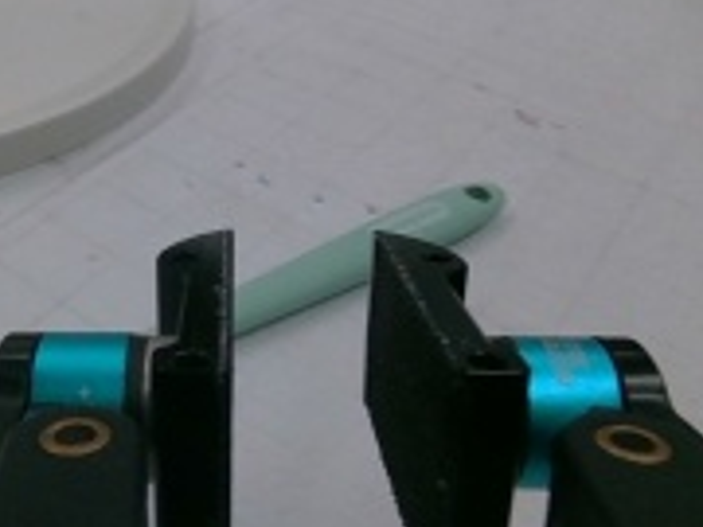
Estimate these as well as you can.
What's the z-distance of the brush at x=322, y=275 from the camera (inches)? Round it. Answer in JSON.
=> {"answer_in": 8}
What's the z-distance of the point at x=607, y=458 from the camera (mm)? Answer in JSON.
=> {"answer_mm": 72}
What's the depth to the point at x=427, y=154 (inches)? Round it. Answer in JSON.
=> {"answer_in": 10}
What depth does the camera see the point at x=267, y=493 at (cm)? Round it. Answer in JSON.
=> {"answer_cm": 16}
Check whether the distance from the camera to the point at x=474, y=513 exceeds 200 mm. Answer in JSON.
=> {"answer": false}
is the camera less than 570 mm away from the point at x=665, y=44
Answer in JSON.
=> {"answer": true}
